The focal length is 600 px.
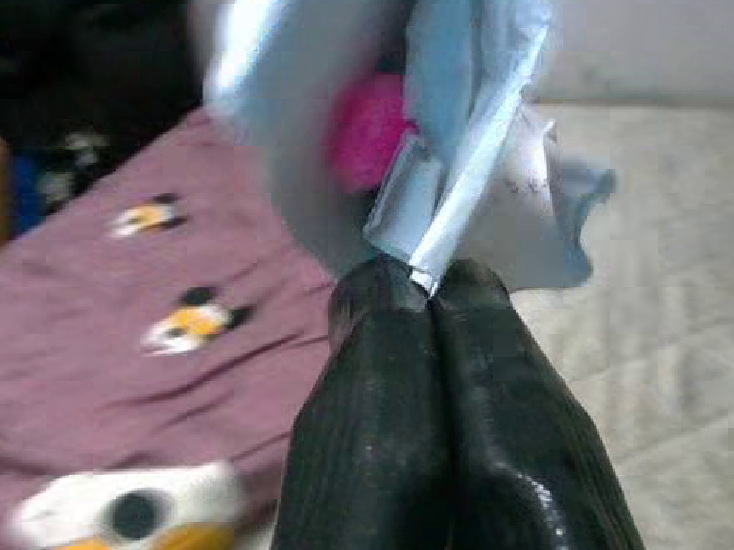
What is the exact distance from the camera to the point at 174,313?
780 millimetres

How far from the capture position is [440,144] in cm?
9.7

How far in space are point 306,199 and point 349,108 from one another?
1.6 cm

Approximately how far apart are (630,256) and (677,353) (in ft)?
0.625

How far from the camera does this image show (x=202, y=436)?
58.5 cm

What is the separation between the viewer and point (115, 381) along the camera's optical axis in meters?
0.672

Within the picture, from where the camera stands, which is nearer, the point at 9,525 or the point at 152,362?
the point at 9,525

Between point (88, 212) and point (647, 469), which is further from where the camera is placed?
point (88, 212)

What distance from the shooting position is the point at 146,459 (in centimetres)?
55.7

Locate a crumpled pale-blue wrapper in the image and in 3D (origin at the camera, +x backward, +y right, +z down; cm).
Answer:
(405, 88), at (-9.7, 0.6, -3.0)

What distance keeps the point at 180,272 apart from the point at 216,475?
43.1 cm

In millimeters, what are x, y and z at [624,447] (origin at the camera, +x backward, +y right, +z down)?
(-549, 234, 157)

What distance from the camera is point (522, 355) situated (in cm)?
6.9

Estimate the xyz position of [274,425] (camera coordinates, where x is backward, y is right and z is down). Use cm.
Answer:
(-58.1, -8.9, 14.4)

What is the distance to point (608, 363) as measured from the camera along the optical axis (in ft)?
2.084

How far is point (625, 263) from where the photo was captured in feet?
2.565

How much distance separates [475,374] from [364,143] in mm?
48

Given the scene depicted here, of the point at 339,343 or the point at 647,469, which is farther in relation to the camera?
the point at 647,469
